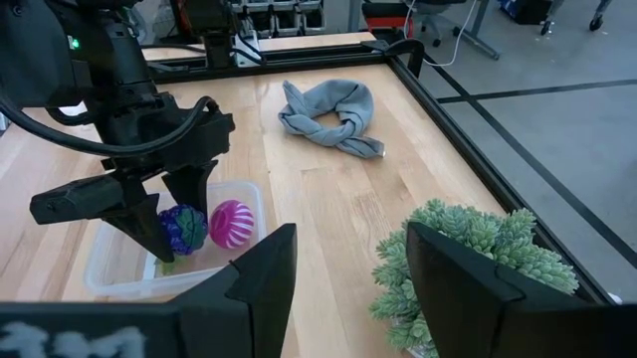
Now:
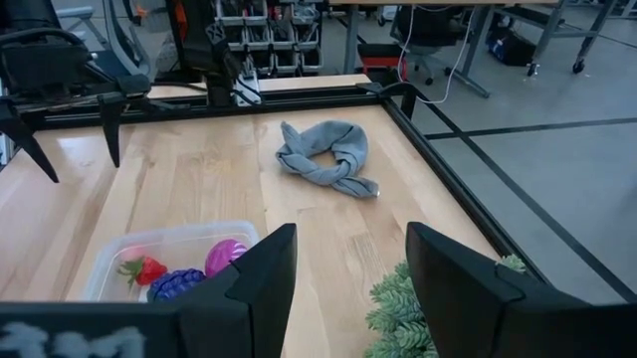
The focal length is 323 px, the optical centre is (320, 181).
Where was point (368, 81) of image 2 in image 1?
[373, 38]
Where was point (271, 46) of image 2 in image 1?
[271, 7]
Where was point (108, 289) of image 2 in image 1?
[115, 249]
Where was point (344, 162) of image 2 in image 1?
[349, 122]
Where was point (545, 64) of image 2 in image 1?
[560, 21]
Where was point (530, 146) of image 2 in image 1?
[539, 109]
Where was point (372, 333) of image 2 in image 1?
[379, 288]
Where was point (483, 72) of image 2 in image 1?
[493, 31]
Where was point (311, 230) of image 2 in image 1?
[315, 190]
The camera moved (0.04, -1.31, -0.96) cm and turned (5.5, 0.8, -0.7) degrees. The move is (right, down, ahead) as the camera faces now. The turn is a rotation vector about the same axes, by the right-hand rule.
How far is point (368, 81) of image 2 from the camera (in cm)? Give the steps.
Same point in image 1: (373, 38)
Lens distortion: small
Without the rotation = (373, 38) rotated by (-5.5, -0.8, 0.7) degrees = (368, 75)
Disparity in y = 75 − 81 = -6 px, too small to triangulate
Depth ≈ 83.4 cm
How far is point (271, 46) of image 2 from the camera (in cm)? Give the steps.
Same point in image 1: (271, 7)
Lens distortion: small
Without the rotation = (271, 7) rotated by (-5.5, -0.8, 0.7) degrees = (271, 44)
Disparity in y = 44 − 46 = -2 px, too small to triangulate
Depth ≈ 225.0 cm
